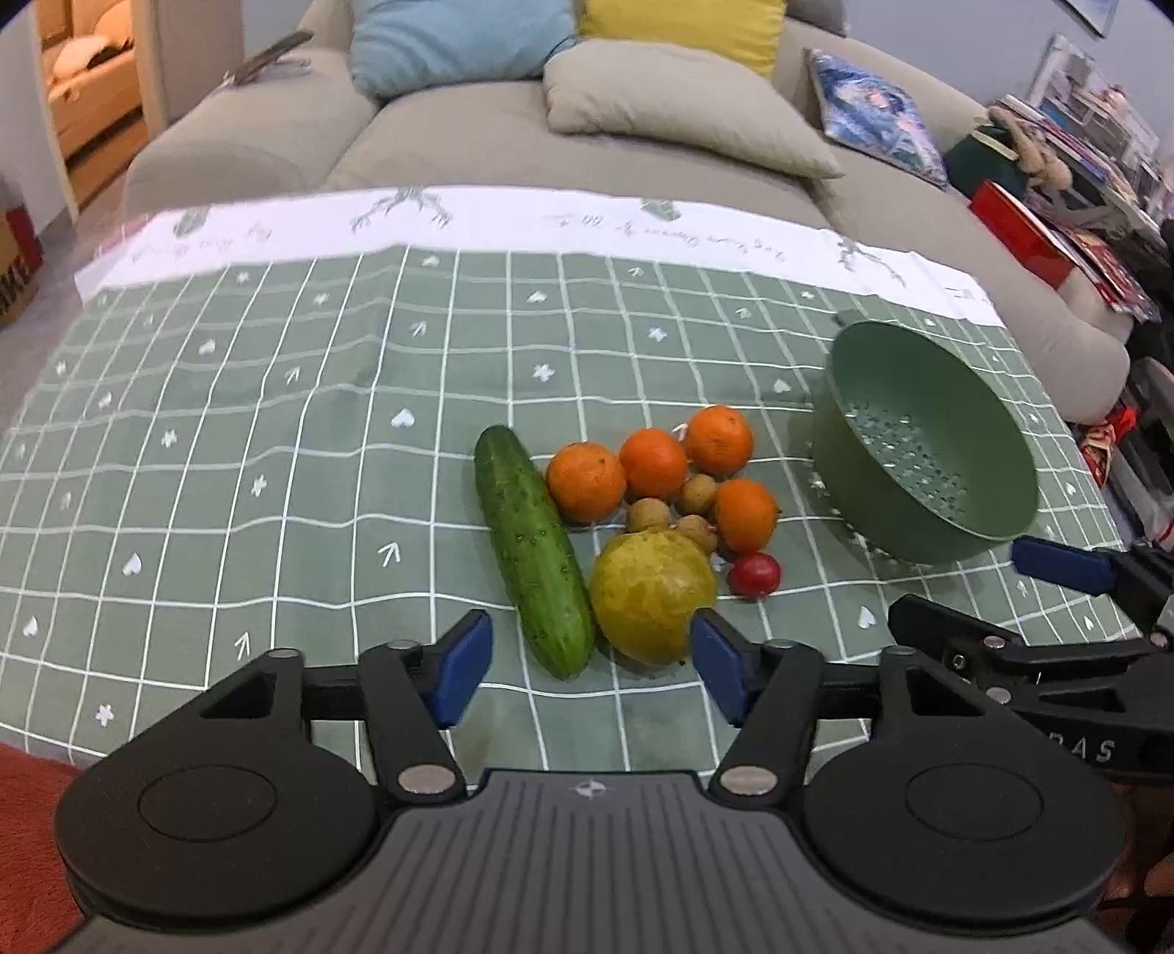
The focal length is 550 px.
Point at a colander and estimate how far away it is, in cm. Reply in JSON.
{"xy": [923, 459], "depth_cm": 40.5}
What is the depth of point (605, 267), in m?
0.480
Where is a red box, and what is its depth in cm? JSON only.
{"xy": [1017, 227], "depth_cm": 78.3}
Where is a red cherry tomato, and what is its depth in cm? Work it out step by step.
Pixel: (756, 574)
Edge pixels: (744, 597), (765, 554)
Span in the image = sqrt((765 - 744)^2 + (597 - 554)^2) = 48 px
Physical span ≈ 2.8 cm
Distance = focal length * physical span / span in the image = 550 * 2.8 / 48 = 32.1 cm
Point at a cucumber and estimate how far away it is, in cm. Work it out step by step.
Pixel: (532, 544)
Edge pixels: (498, 564), (568, 538)
Span in the image = sqrt((568 - 498)^2 + (564 - 538)^2) = 75 px
Physical span ≈ 3.8 cm
Distance = focal length * physical span / span in the image = 550 * 3.8 / 75 = 27.9 cm
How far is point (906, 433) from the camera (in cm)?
41.5
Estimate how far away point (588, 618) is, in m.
0.261
